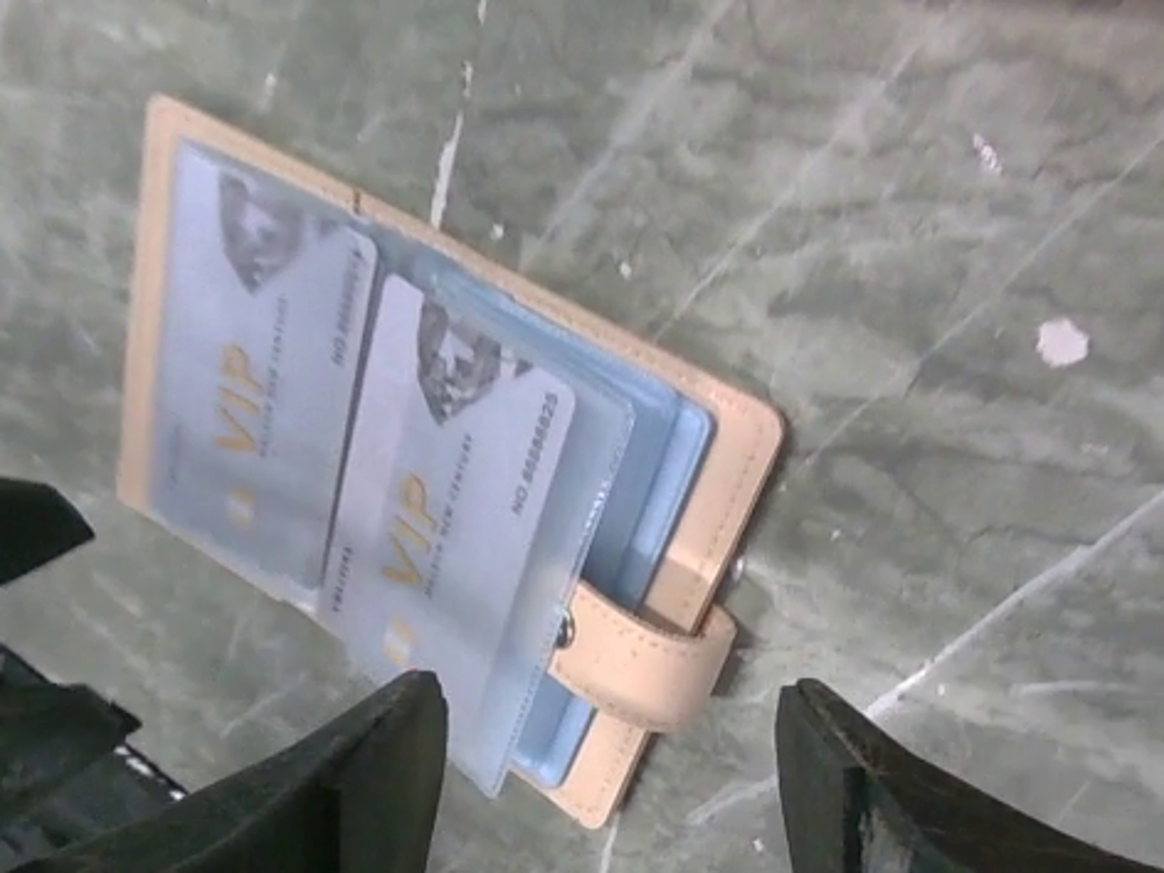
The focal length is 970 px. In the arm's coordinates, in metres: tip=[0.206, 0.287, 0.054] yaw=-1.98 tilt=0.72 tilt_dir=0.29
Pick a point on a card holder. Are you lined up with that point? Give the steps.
Card holder: pixel (647, 664)
Where the gripper would land, going straight down: (745, 595)
Offset right in the image: about -0.014 m
Offset up in the image: about -0.011 m
Image right, in the arm's axes = (cos(yaw), sin(yaw)) = (cos(-1.98), sin(-1.98)) = (-0.398, -0.917)
Image up, in the arm's axes = (-sin(yaw), cos(yaw)) = (0.917, -0.398)
Move = offset right * image right + offset up * image up = -0.014 * (-0.398, -0.917) + (-0.011) * (0.917, -0.398) = (-0.005, 0.017) m
Goal = tip + move = (0.206, 0.287) + (-0.005, 0.017) = (0.201, 0.304) m
Distance to move = sqrt((-0.005)^2 + 0.017^2) = 0.018 m
Lined up (within 0.02 m)? 0.018 < 0.02, so yes
